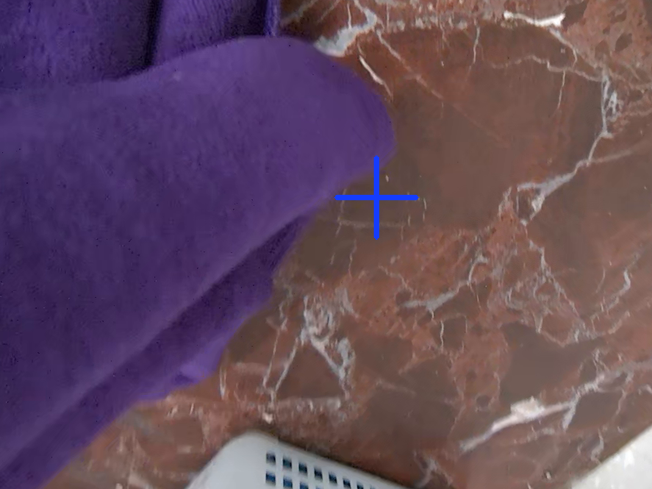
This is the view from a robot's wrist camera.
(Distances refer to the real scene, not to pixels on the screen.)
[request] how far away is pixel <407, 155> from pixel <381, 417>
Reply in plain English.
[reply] Roughly 17.3 cm in a straight line.
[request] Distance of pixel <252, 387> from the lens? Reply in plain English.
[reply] 31.4 cm.
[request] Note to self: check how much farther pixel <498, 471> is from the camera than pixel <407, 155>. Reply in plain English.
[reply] Roughly 13.4 cm farther from the camera.
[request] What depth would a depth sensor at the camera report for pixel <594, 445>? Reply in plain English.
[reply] Somewhere near 34.6 cm.
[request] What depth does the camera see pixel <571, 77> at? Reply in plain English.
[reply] That's 20.0 cm.
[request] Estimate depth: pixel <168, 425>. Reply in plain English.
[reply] The camera is 33.2 cm from pixel <168, 425>.
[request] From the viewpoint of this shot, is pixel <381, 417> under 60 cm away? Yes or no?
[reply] Yes.
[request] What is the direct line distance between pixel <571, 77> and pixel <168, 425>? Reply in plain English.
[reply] Around 28.7 cm, point to point.
